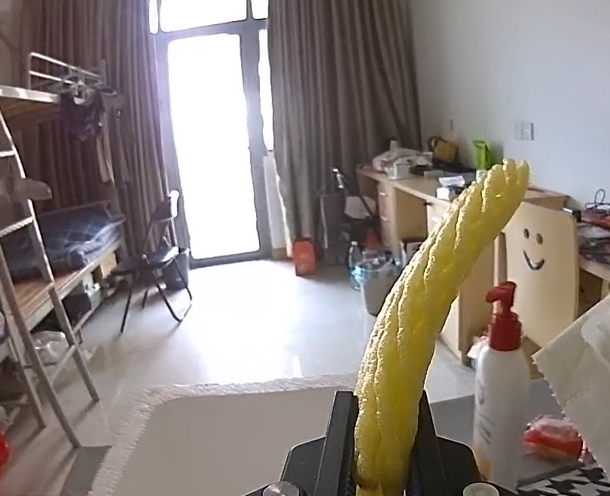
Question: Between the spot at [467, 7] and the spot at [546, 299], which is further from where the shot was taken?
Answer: spot at [467, 7]

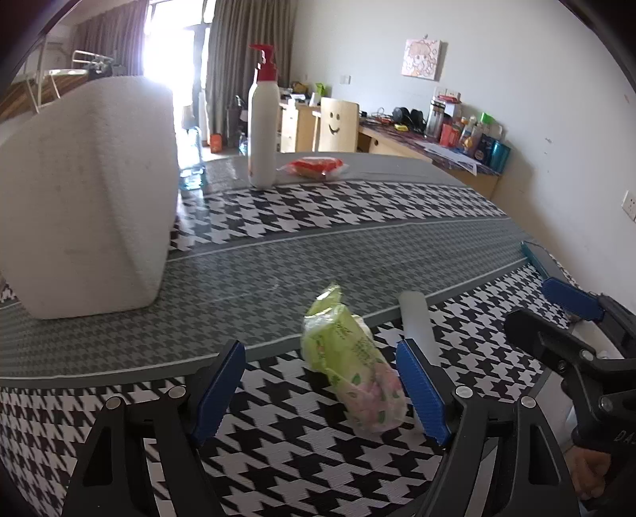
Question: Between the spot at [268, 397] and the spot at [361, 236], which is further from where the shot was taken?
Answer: spot at [361, 236]

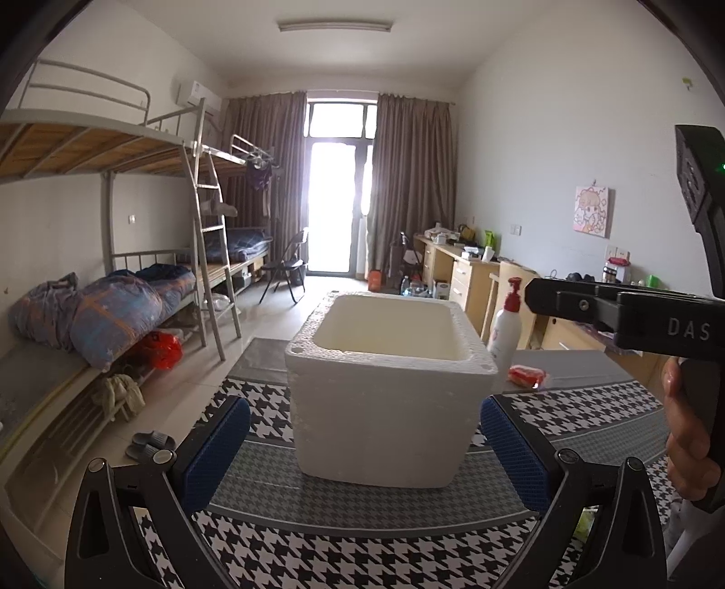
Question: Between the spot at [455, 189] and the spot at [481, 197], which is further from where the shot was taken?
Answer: spot at [455, 189]

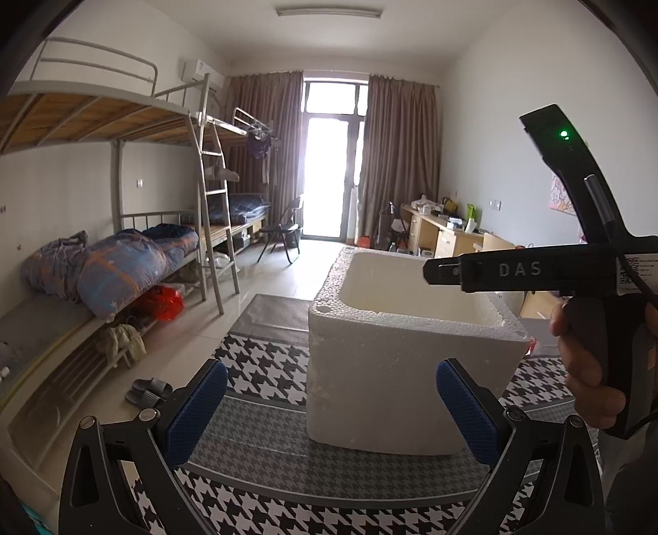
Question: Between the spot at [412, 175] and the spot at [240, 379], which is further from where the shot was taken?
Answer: spot at [412, 175]

